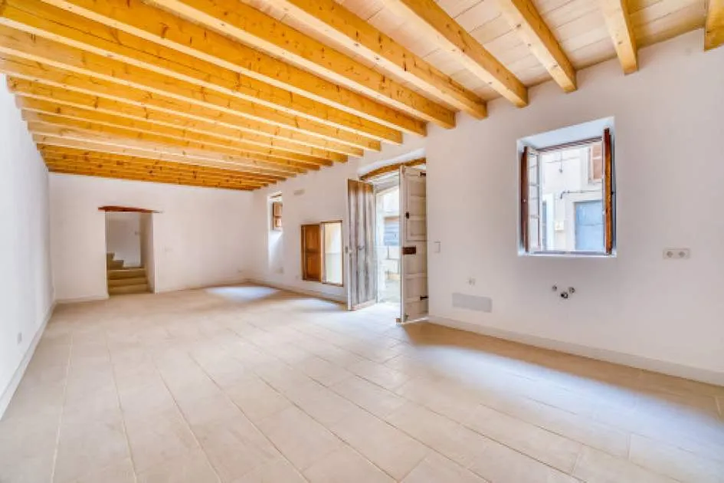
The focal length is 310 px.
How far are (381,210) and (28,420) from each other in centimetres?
585

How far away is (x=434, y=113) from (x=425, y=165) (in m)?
0.87

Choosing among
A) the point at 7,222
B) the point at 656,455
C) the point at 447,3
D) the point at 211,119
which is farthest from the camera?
the point at 211,119

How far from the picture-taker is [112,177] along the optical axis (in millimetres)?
6781

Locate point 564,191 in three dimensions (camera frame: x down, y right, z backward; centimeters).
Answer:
(-117, 473, -721)

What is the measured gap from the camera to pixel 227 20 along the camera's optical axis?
2004mm

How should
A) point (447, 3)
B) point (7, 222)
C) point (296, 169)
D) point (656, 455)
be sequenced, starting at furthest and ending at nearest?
1. point (296, 169)
2. point (7, 222)
3. point (447, 3)
4. point (656, 455)

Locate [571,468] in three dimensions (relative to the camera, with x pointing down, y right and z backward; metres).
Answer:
(1.18, 1.09, -1.61)

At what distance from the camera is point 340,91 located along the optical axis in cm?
331

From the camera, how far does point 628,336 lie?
2814 mm

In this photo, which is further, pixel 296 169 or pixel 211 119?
pixel 296 169

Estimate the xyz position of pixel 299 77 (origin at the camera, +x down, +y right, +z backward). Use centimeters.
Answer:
(-157, -60, -296)

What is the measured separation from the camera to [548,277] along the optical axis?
3297 millimetres

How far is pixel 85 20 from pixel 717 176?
488cm

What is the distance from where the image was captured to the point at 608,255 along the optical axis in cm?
293

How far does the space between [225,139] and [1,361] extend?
11.2ft

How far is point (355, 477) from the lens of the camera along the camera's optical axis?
156 centimetres

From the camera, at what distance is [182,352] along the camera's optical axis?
334 cm

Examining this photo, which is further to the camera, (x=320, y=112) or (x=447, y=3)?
(x=320, y=112)

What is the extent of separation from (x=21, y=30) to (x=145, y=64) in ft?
2.46

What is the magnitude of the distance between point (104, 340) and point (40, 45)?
125 inches

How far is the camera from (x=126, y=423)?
2.05 metres
